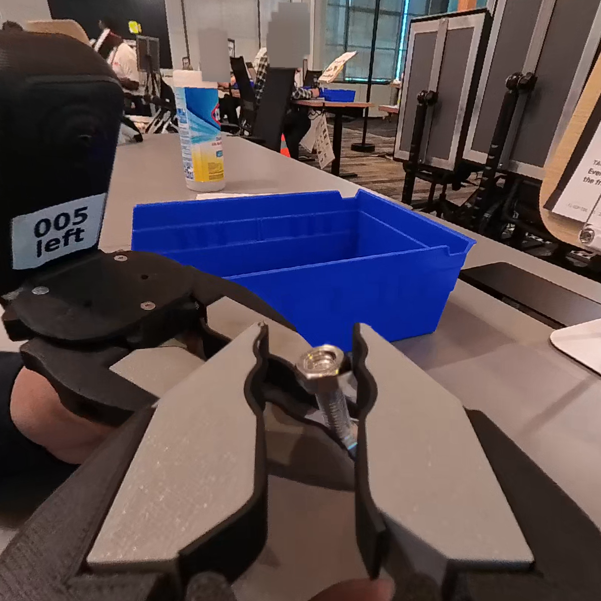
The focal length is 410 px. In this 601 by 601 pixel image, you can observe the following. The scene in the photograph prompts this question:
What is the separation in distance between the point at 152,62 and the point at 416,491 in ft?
17.420

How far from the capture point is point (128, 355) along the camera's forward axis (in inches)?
6.04

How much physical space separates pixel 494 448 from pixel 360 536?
0.033 m

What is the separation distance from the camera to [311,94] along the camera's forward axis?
179.20 inches

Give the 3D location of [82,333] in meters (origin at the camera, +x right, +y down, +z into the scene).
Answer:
(-0.081, 0.014, 0.154)

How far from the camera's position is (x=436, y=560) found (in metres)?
0.057

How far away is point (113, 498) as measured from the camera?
0.069 m

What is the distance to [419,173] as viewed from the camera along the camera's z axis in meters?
3.034

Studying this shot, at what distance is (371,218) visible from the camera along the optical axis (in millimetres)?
534

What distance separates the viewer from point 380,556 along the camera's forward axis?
0.217ft

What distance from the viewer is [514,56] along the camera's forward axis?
85.8cm

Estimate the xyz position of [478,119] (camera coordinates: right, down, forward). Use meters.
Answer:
(0.390, -0.380, 0.952)

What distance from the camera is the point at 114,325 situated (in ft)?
0.527

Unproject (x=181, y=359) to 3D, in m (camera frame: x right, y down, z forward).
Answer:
(-0.045, 0.024, 0.156)
